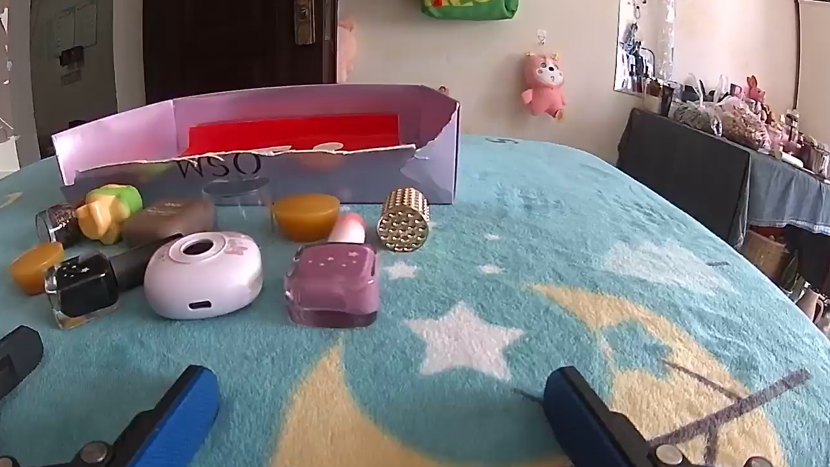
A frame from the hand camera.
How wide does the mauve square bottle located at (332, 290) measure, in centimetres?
3.4 centimetres
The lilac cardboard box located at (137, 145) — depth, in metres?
0.343 metres
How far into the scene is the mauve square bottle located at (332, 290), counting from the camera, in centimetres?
13.7 centimetres
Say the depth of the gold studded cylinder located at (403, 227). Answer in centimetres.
18.9 centimetres
